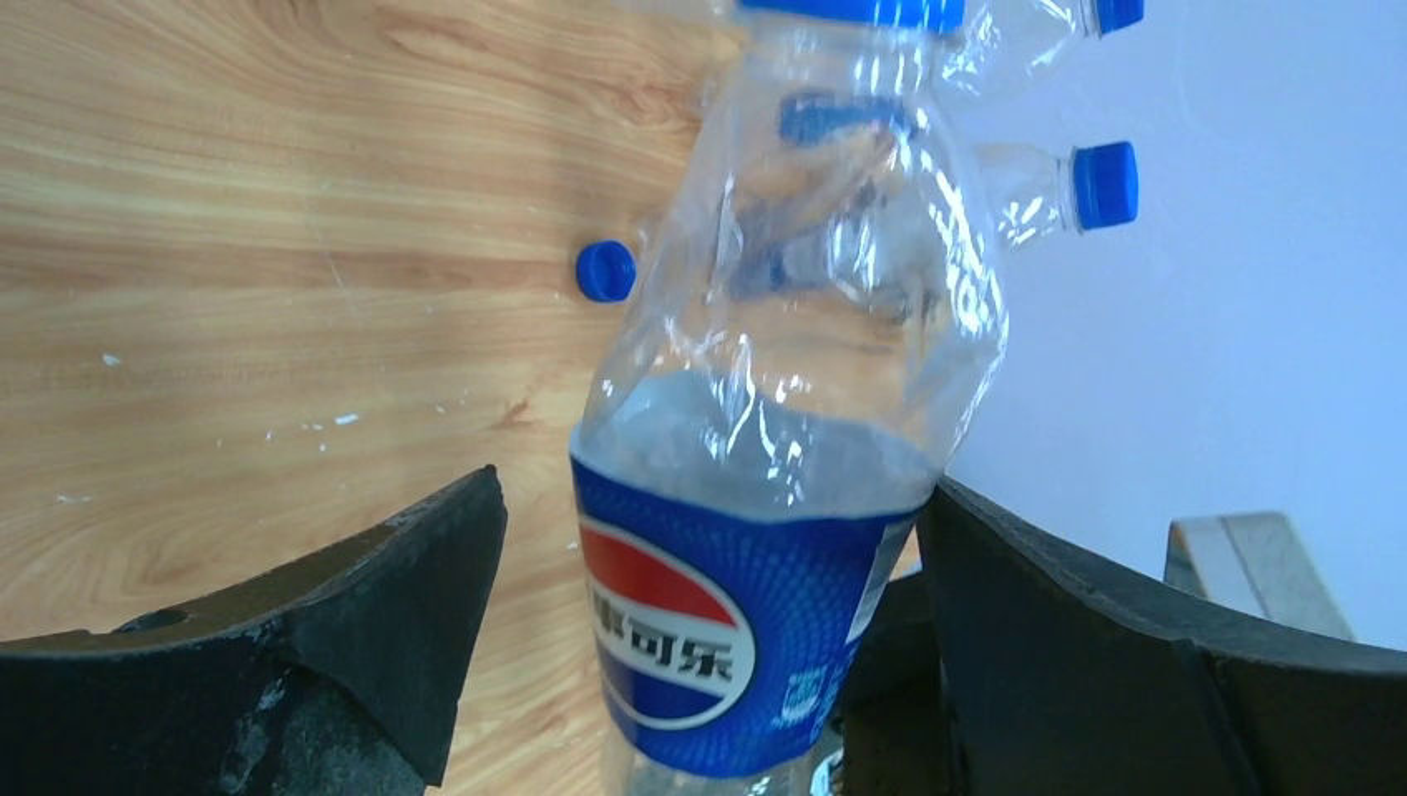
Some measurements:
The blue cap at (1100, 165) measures 2.2 cm across.
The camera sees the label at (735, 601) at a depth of 13.0 cm.
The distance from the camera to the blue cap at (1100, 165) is 25.5 cm.
